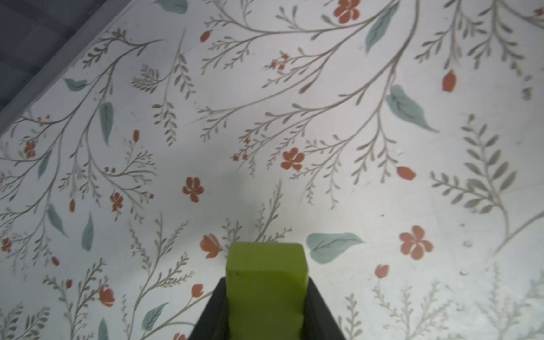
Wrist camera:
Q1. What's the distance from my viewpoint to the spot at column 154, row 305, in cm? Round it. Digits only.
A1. 16

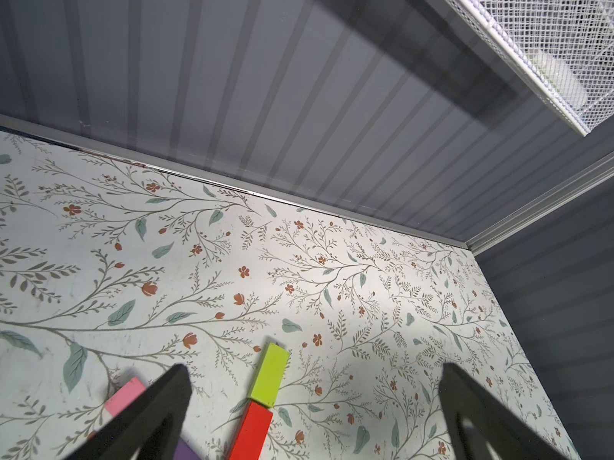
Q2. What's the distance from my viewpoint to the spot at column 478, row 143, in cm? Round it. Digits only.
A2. 51

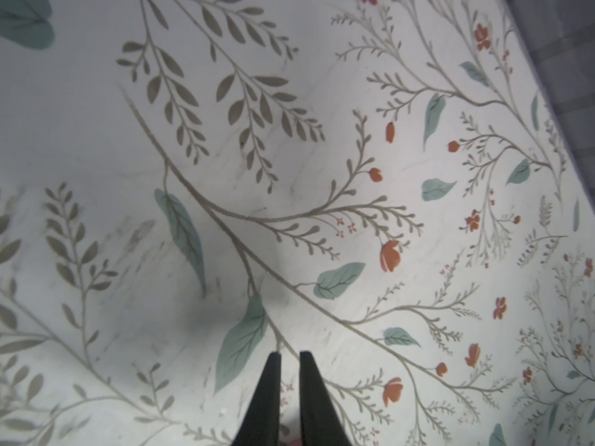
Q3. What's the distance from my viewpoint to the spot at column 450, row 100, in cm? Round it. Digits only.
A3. 15

